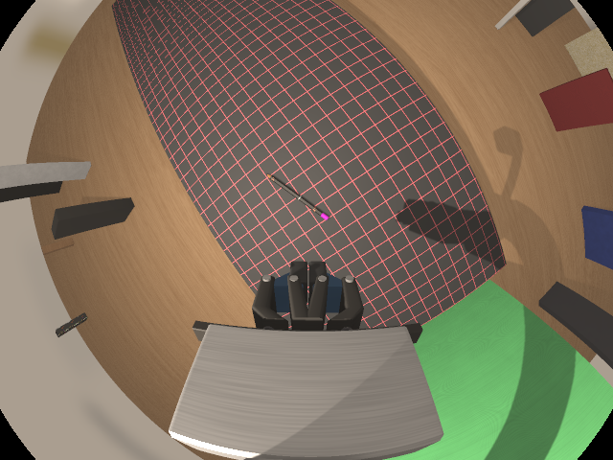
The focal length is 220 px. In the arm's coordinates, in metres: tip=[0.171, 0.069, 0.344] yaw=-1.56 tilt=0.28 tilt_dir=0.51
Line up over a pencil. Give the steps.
Pencil: at (298, 196)
Spot straight below the gripper: (328, 218)
Error right in the picture ≈ -0.055 m
Error up in the picture ≈ 0.038 m
Picture right, in the arm's axes = (cos(yaw), sin(yaw)) = (cos(-1.56), sin(-1.56)) = (0.011, -1.000)
Picture up, in the arm's axes = (-sin(yaw), cos(yaw)) = (1.000, 0.011)
Move = error right * picture right + error up * picture up = -0.055 * (0.011, -1.000) + 0.038 * (1.000, 0.011) = (0.037, 0.055) m
Goal = tip + move = (0.171, 0.069) + (0.037, 0.055) = (0.208, 0.124) m
Length of the move = sqrt(0.037^2 + 0.055^2) = 0.066 m
Already lined up (within 0.02 m)? 0.066 >= 0.02, so no
